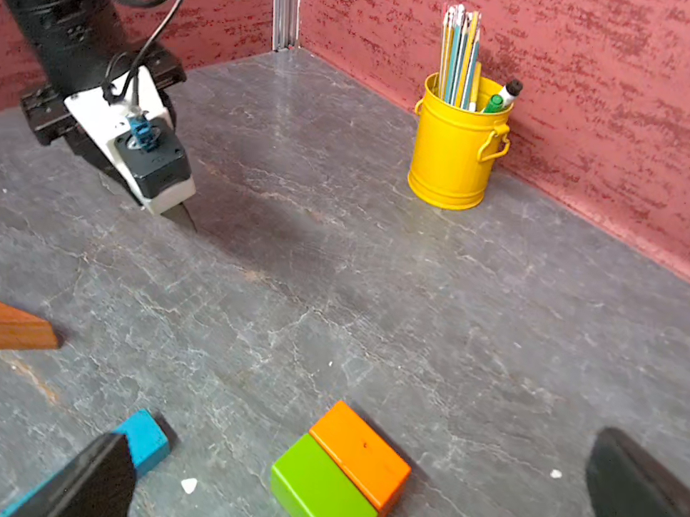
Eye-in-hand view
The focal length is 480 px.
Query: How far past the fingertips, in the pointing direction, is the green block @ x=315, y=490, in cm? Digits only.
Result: 11.1
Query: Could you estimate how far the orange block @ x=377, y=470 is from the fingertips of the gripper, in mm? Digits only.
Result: 217
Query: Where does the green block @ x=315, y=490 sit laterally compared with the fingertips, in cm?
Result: left 2.3
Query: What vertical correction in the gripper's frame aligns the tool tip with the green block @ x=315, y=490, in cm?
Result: down 17.6
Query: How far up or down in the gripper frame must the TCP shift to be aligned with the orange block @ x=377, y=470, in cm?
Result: down 17.8
